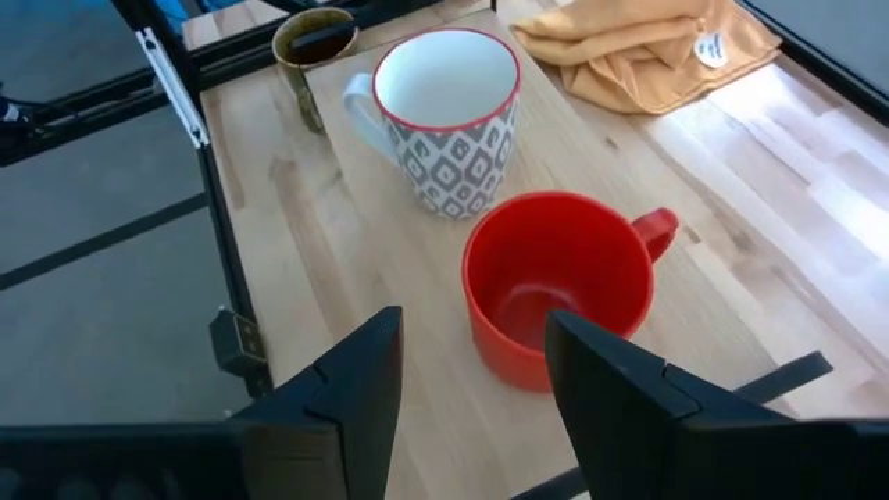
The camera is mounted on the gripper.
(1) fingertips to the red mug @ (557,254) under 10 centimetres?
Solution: No.
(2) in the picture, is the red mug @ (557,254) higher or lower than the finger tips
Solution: Higher.
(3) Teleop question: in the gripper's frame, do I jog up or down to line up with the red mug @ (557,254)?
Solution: Down.
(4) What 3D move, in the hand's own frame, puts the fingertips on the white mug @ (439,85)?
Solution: Left by 1.3 centimetres / up by 5.2 centimetres / forward by 19.1 centimetres.
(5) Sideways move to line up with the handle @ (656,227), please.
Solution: Right by 9.7 centimetres.
